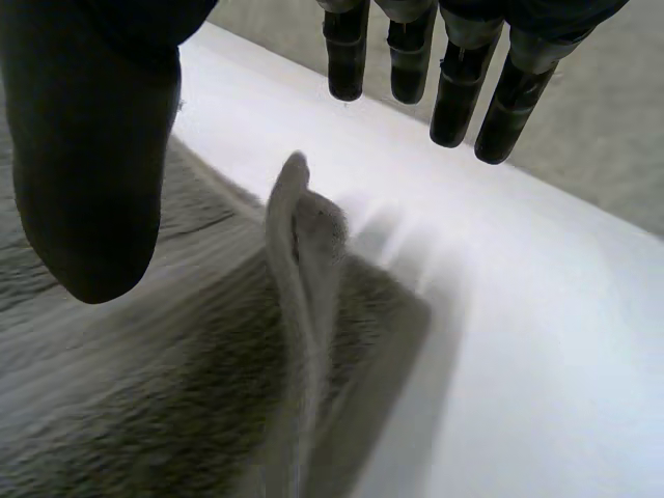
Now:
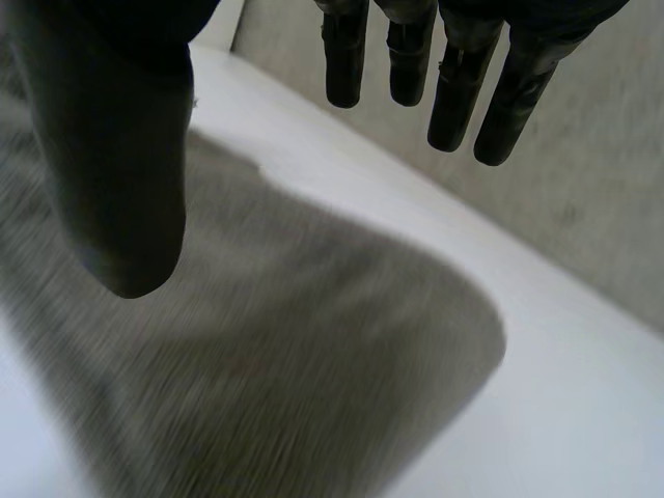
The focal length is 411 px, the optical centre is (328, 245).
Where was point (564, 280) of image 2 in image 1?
[385, 112]
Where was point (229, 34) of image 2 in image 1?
out of view
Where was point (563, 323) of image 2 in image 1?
[366, 140]
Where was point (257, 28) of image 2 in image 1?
out of view
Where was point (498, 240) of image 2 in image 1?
[313, 82]
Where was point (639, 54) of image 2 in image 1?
out of view
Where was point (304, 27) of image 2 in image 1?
out of view
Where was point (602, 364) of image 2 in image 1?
[401, 170]
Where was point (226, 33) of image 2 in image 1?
out of view
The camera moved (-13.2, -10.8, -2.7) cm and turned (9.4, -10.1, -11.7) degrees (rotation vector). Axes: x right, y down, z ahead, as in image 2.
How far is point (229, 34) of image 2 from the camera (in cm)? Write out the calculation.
Match in image 1: out of view, so can't triangulate
Depth by eye ≈ 89.6 cm
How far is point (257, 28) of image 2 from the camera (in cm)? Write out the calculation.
Match in image 1: out of view, so can't triangulate
Depth by eye ≈ 88.3 cm
